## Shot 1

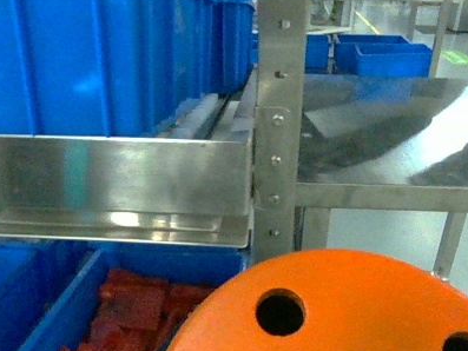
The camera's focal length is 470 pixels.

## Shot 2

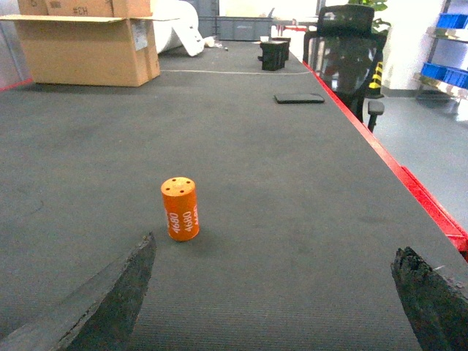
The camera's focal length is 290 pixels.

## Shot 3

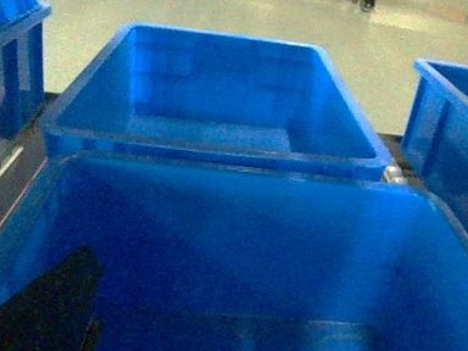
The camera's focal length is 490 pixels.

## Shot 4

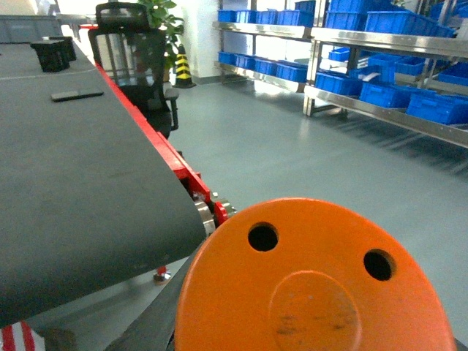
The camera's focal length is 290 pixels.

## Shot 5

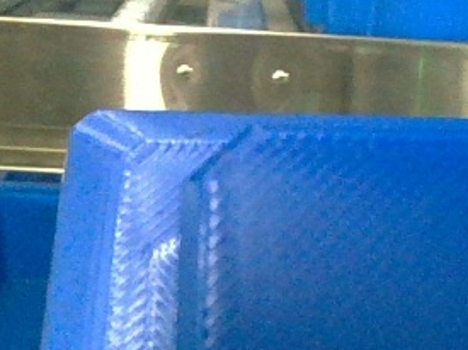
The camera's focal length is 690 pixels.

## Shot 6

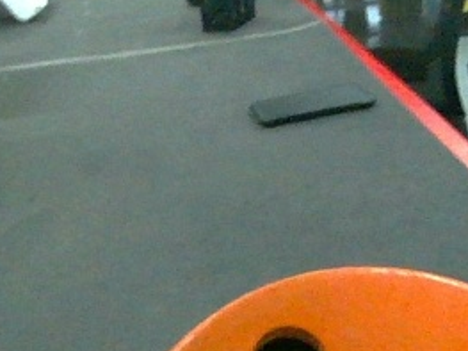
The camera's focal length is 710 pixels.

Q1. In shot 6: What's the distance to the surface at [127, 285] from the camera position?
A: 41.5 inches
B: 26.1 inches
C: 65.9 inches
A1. B: 26.1 inches

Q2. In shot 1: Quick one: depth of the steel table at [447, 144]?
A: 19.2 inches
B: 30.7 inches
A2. B: 30.7 inches

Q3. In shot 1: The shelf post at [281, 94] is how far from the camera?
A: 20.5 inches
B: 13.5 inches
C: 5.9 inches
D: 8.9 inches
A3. A: 20.5 inches

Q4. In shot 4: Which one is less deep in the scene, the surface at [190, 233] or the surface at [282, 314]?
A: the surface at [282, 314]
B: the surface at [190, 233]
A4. A: the surface at [282, 314]

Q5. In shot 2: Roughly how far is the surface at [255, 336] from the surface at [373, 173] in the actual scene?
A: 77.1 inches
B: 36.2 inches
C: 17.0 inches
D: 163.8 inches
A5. C: 17.0 inches

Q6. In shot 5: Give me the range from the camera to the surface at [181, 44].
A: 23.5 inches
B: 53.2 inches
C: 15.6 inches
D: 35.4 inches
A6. C: 15.6 inches

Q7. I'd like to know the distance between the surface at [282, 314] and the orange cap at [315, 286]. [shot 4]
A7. 0.4 inches

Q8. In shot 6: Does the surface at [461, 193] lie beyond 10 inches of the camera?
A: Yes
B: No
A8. A: Yes

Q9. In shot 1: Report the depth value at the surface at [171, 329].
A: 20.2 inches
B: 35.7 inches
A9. B: 35.7 inches

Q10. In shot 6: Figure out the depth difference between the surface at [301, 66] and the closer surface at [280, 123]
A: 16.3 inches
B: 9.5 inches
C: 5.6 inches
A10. B: 9.5 inches

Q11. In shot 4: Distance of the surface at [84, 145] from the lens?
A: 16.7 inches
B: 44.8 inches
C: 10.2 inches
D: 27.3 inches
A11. D: 27.3 inches

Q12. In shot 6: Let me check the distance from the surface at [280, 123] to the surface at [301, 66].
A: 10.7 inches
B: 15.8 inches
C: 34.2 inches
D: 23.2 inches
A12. A: 10.7 inches

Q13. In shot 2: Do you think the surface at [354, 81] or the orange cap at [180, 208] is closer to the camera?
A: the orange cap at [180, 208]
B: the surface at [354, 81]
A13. A: the orange cap at [180, 208]

